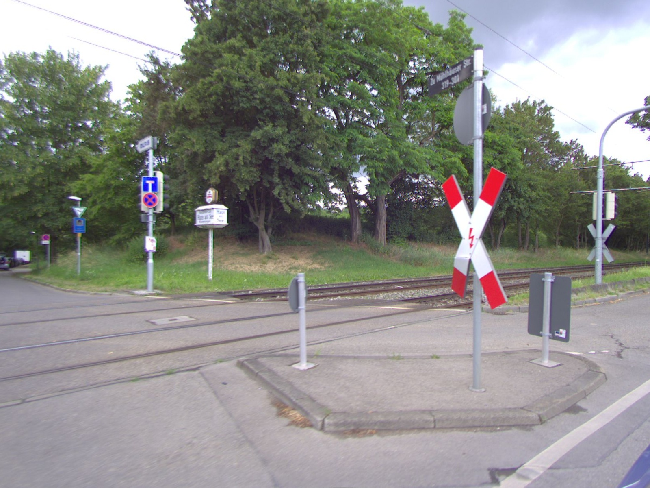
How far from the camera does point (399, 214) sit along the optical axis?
26.9 metres

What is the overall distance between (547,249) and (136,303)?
43.2 metres

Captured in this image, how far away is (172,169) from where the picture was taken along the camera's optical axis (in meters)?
23.4

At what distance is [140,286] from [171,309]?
4.30 meters

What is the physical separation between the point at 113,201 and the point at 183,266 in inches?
428

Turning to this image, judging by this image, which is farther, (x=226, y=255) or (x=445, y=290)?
(x=226, y=255)

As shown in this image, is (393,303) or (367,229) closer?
(393,303)

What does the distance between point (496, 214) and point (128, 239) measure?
29.8 meters

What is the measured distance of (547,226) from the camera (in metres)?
47.1

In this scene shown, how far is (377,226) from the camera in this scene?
86.7ft

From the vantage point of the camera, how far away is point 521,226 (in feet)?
122

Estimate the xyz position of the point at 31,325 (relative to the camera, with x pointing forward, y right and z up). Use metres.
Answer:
(7.23, -5.06, -1.36)

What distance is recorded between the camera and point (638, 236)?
69.7 m

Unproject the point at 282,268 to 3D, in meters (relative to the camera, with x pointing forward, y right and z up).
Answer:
(19.56, -2.01, -1.12)

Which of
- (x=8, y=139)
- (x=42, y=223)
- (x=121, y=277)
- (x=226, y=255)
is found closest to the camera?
(x=121, y=277)

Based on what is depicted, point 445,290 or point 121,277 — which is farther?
point 121,277

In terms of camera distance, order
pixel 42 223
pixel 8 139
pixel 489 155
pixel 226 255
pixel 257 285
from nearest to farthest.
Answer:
pixel 257 285
pixel 226 255
pixel 489 155
pixel 42 223
pixel 8 139

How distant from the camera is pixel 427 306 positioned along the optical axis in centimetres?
1010

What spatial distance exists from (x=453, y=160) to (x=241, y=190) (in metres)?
12.6

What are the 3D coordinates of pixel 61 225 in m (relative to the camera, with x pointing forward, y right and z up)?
(30.71, -19.40, 1.32)

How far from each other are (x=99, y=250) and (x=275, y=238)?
1789 centimetres

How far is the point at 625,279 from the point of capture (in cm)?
1360

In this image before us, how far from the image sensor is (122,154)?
27.9 m
